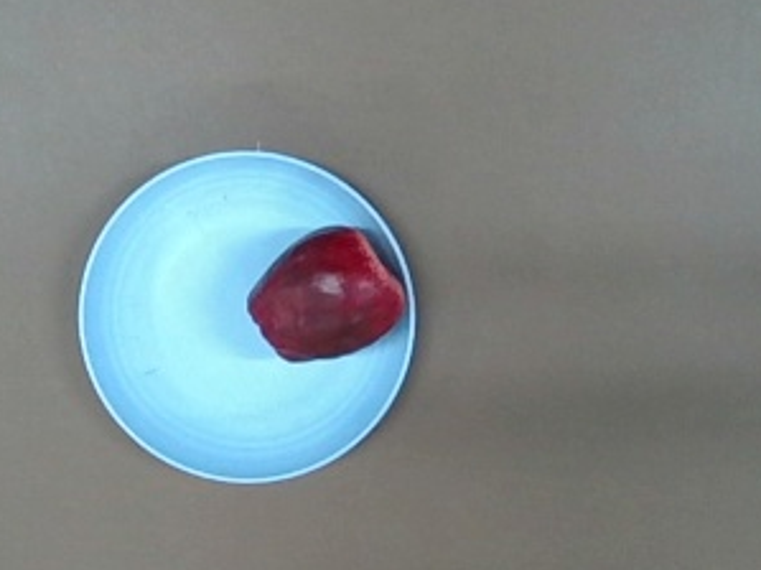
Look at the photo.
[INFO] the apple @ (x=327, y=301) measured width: 7.8 centimeters
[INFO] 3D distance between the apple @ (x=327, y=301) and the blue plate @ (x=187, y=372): 11.8 centimeters
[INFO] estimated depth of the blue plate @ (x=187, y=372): 60.5 centimeters
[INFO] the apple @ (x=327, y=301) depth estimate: 53.5 centimeters
